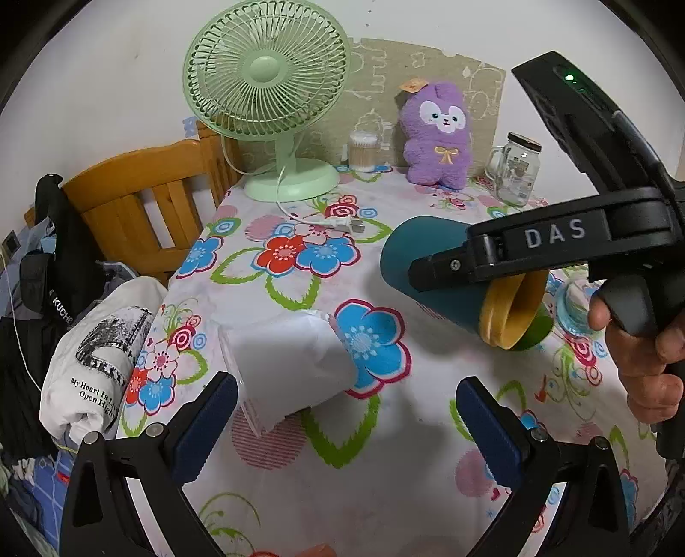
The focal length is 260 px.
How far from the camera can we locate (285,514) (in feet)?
0.42

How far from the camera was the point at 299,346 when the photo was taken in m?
0.15

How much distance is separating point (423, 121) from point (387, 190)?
0.15 meters

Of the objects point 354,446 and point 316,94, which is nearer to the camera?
point 354,446

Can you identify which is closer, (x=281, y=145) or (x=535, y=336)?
(x=535, y=336)

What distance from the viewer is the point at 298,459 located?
15.6 centimetres

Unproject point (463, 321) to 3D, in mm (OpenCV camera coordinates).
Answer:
(65, 13, 134)

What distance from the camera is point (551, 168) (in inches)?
18.96

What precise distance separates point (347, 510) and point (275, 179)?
0.46 metres

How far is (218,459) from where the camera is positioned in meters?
0.15

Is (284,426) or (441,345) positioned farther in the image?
(441,345)

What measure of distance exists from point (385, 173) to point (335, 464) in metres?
0.50

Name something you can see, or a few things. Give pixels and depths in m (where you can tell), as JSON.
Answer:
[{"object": "glass mug", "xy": [516, 169]}, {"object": "purple plush", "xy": [437, 133], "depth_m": 0.379}, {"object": "cotton-swab jar", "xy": [364, 150], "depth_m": 0.448}, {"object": "wooden chair", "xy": [130, 216], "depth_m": 0.504}, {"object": "green fan", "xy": [274, 86], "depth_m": 0.229}]

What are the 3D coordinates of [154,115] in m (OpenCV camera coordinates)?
(-0.422, -0.406, 0.359)

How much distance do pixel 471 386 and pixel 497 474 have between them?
3.9 centimetres

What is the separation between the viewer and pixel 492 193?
450 mm

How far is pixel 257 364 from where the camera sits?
13.4cm

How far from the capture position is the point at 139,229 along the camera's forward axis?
0.54m
